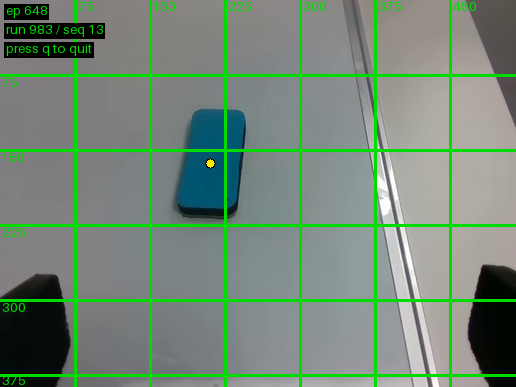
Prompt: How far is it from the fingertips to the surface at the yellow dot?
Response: 12.5 inches

